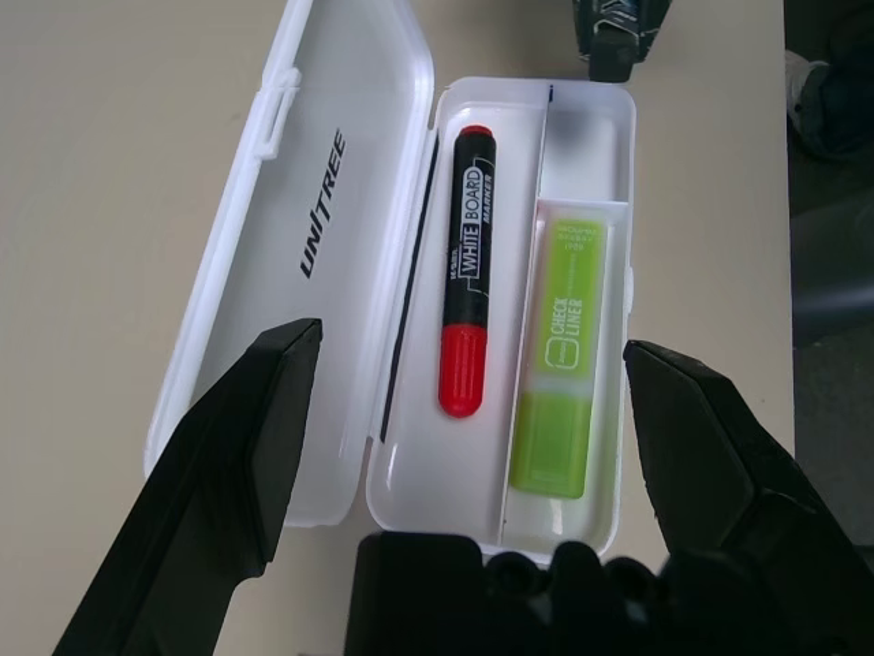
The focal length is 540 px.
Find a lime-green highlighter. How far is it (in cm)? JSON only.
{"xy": [556, 386], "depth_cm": 19.3}
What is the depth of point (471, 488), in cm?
19.5
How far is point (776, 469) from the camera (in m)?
0.077
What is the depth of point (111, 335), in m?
0.240
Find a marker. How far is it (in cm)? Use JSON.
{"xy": [466, 301], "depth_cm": 20.7}
